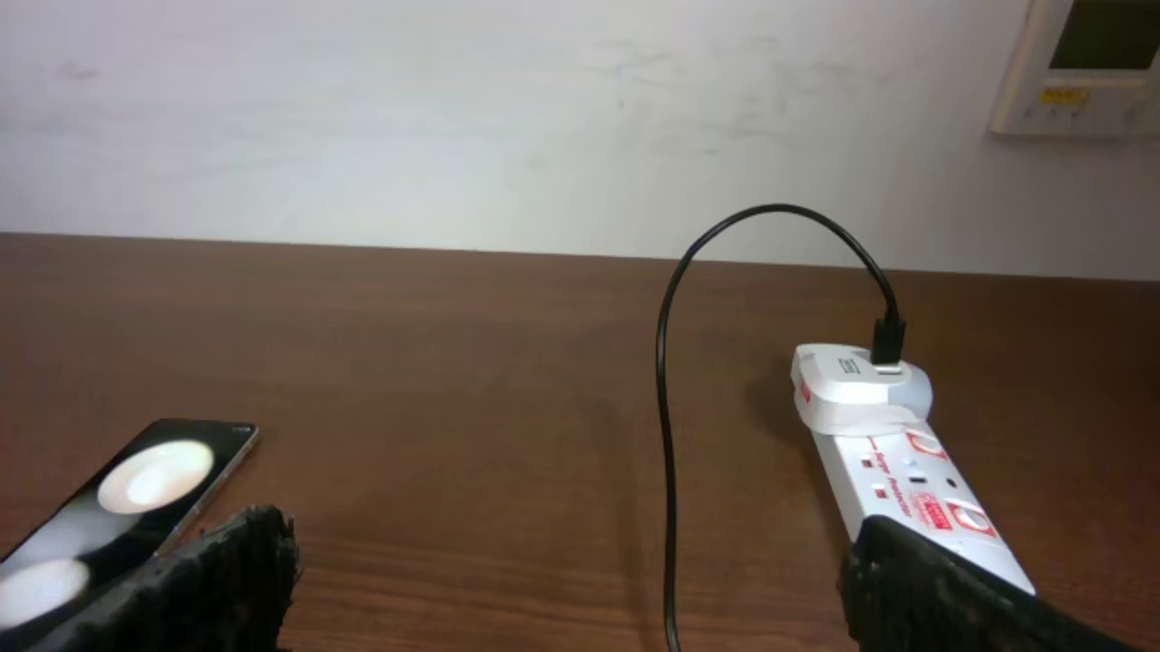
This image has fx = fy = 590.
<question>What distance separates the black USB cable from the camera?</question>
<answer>33cm</answer>
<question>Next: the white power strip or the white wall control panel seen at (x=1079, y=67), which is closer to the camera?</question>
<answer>the white power strip</answer>
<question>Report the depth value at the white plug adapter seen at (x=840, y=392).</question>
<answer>33cm</answer>
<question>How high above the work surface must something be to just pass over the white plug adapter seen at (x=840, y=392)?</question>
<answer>6cm</answer>
